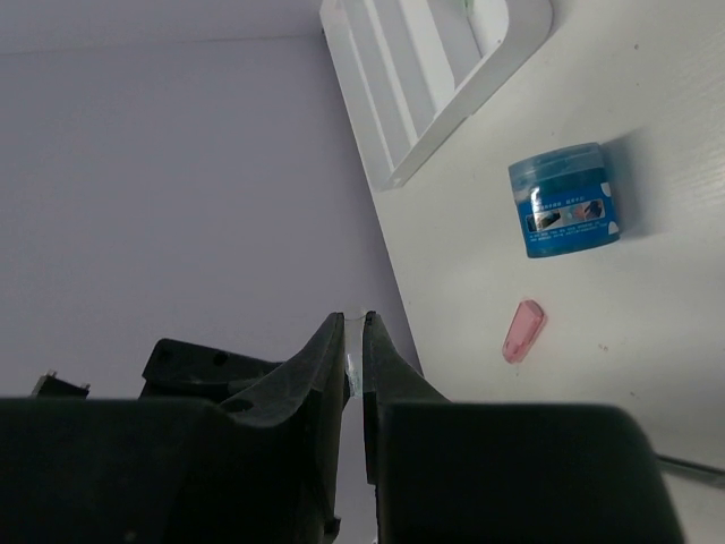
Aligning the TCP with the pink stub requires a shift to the right.
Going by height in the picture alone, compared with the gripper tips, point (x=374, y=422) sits lower.
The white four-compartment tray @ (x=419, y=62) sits 0.445 meters from the gripper's fingertips.
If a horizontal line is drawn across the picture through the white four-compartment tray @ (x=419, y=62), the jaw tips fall below it.
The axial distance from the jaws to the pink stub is 0.157 meters.
